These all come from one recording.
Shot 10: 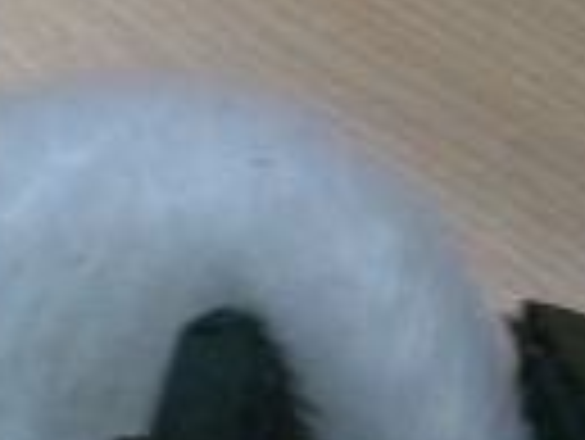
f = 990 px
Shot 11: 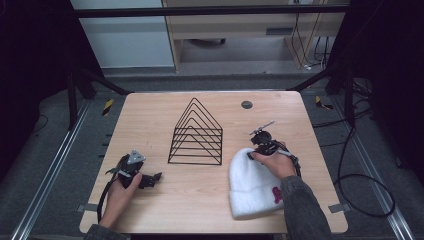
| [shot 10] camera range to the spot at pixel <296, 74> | 0.13 m |
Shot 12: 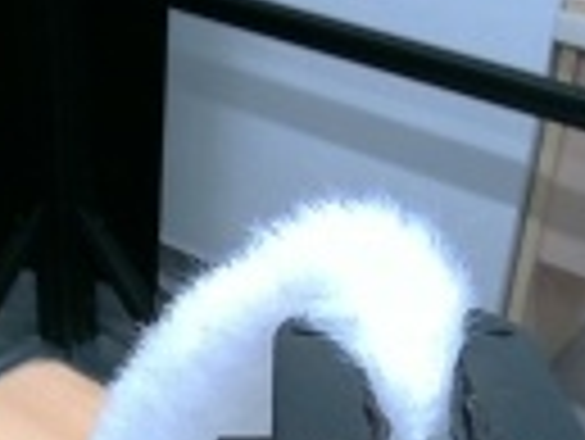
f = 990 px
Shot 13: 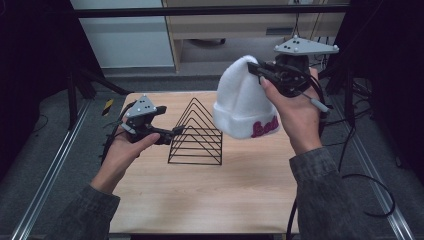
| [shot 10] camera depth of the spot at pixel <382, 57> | 0.13 m |
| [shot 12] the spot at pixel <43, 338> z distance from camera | 1.84 m |
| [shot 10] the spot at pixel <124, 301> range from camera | 0.11 m |
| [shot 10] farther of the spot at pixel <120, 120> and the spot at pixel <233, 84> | the spot at pixel <233, 84> |
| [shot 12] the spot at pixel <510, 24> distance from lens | 1.41 m |
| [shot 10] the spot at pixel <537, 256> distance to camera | 0.13 m |
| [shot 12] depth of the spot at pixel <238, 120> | 1.79 m |
